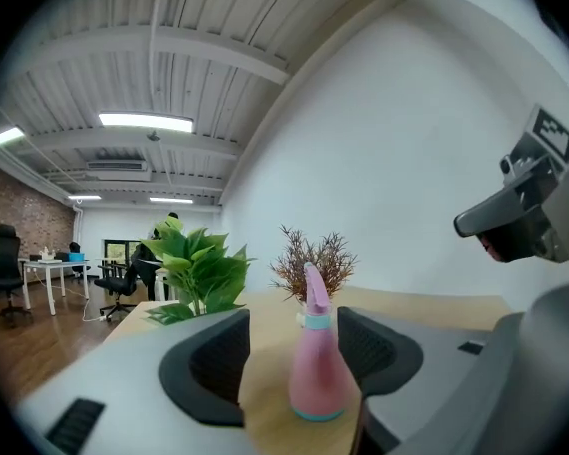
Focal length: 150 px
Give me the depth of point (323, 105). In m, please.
1.066 metres

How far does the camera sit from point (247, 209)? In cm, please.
257.5 centimetres

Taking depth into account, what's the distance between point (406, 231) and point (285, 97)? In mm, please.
2051 millimetres

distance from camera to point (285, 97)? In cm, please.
160.1 centimetres

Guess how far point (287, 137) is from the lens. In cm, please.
155.9 centimetres

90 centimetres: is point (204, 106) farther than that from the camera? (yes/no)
yes

